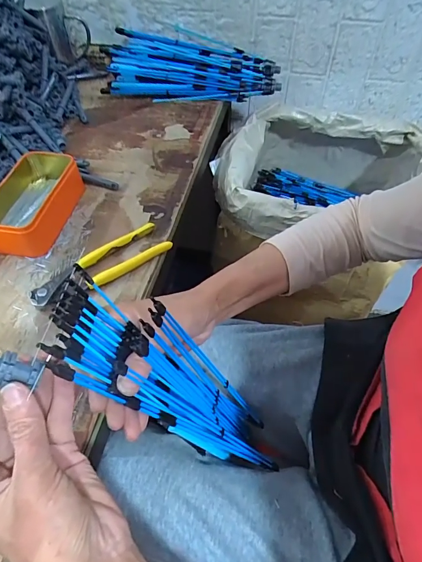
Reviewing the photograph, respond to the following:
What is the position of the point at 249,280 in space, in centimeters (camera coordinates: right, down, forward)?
(3.8, -0.1, 36.1)

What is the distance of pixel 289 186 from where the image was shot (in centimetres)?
80.2

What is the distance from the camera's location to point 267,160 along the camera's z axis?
0.843 meters

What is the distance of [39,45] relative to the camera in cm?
58.8

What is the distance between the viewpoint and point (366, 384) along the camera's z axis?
0.420 meters

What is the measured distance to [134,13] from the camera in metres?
0.660

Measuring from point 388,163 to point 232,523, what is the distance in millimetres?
754

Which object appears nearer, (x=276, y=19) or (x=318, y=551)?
(x=318, y=551)

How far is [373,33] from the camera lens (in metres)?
0.641

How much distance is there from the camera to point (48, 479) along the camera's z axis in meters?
0.208

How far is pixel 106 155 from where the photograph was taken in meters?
0.553

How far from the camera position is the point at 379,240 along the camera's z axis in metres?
0.393

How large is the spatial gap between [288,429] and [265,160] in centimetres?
60.9

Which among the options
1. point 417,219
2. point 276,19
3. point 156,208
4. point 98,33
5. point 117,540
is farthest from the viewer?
point 98,33

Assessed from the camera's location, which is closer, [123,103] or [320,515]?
[320,515]

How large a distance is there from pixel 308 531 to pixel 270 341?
196mm

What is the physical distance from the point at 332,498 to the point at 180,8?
775mm

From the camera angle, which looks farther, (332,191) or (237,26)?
(332,191)

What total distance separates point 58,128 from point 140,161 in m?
0.154

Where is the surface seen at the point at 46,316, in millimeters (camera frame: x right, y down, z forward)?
(-176, 38, 386)

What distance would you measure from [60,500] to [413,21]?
83.4 cm

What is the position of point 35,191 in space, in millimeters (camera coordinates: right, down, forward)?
(-241, -123, 494)

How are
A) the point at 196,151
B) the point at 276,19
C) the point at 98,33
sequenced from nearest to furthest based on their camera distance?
the point at 196,151
the point at 276,19
the point at 98,33
